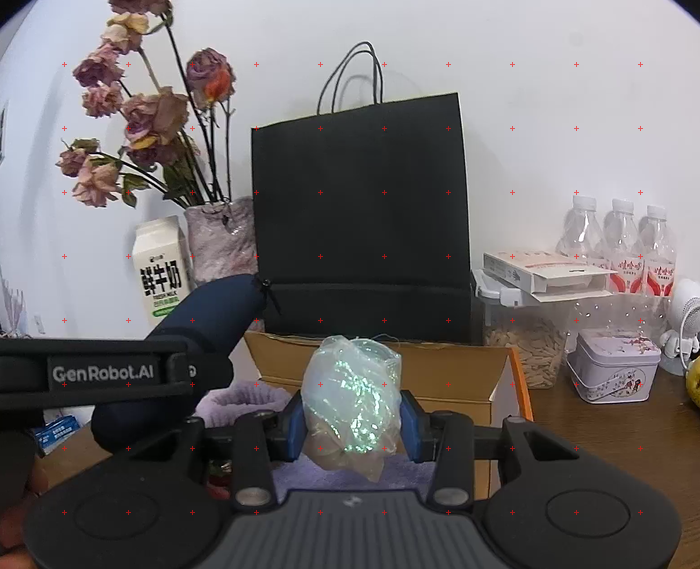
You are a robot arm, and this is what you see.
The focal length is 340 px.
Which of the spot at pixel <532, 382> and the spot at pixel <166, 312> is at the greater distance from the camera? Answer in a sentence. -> As for the spot at pixel <532, 382> and the spot at pixel <166, 312>, the farther away is the spot at pixel <166, 312>.
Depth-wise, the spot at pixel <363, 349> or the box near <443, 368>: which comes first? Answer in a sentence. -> Between the spot at pixel <363, 349> and the box near <443, 368>, the one closer to the camera is the spot at pixel <363, 349>.
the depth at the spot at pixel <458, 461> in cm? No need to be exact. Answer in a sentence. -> From the viewpoint of this photo, the spot at pixel <458, 461> is 7 cm away.
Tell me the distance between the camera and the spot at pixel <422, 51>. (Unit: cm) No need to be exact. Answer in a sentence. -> Along the camera's viewing axis, the spot at pixel <422, 51> is 38 cm out.
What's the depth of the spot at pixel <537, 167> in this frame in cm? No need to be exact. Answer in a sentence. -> Along the camera's viewing axis, the spot at pixel <537, 167> is 37 cm out.
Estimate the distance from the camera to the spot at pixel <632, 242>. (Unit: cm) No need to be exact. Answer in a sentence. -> The spot at pixel <632, 242> lies at roughly 33 cm from the camera.
